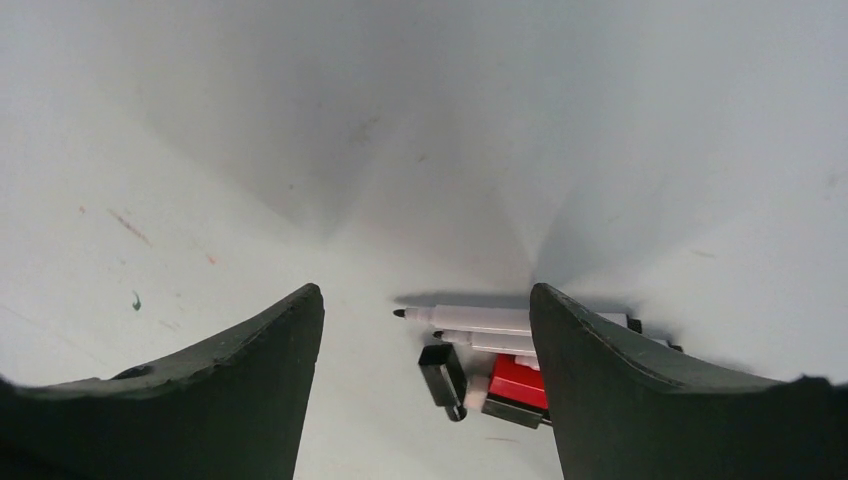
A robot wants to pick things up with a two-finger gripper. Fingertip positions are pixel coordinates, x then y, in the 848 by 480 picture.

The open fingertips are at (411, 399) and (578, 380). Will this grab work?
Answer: Yes

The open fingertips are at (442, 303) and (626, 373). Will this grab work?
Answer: No

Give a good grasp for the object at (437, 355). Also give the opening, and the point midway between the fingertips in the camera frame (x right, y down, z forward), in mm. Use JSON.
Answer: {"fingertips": [[405, 368], [563, 367]], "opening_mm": 65, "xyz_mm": [21, 51, 173]}

